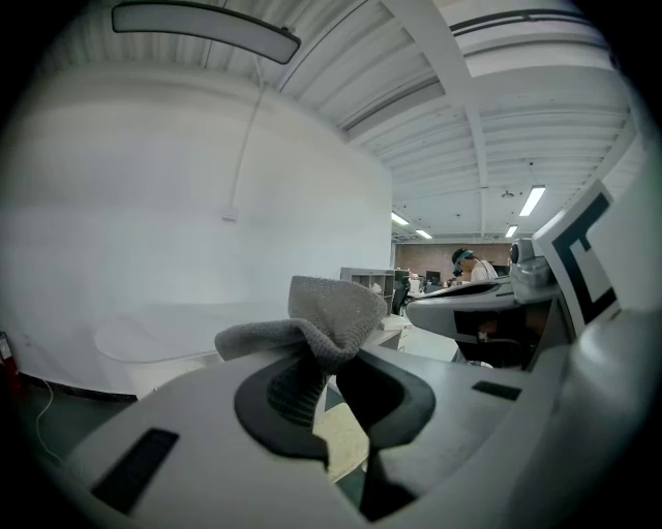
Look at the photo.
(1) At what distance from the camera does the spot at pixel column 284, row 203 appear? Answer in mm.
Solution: 1111
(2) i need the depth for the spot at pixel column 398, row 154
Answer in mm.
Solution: 1708
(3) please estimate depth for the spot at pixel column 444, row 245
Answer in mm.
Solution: 4276
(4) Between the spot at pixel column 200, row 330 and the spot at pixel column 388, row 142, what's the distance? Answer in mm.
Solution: 2373
